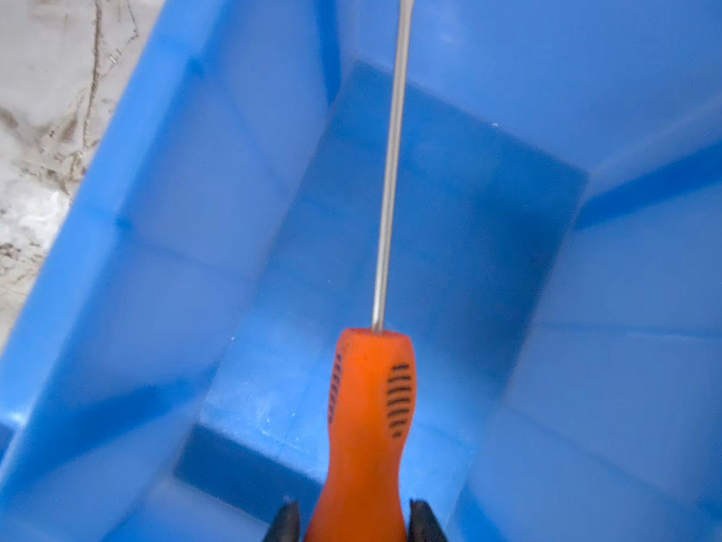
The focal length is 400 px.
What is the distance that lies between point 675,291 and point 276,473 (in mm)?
165

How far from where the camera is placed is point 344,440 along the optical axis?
2.94 inches

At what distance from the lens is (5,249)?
0.610 ft

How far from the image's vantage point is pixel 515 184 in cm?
19.3

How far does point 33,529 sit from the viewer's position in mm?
87

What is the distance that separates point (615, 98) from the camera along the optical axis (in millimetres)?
147

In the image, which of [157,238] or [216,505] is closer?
[157,238]

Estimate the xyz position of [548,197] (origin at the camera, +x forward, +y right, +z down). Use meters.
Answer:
(0.193, 0.089, -0.032)

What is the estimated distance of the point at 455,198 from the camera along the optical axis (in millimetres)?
192

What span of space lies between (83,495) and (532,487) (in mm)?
140

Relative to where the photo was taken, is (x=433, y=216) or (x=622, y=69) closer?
(x=622, y=69)

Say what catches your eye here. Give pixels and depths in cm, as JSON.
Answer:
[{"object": "screwdriver", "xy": [366, 426], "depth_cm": 7.4}]

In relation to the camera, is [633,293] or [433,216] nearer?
[633,293]

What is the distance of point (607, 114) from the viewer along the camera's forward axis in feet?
0.509

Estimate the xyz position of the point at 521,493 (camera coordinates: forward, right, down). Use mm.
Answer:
(138, 58, 75)

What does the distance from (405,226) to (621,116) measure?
91 millimetres

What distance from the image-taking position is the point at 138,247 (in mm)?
86

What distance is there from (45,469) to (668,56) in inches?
7.68
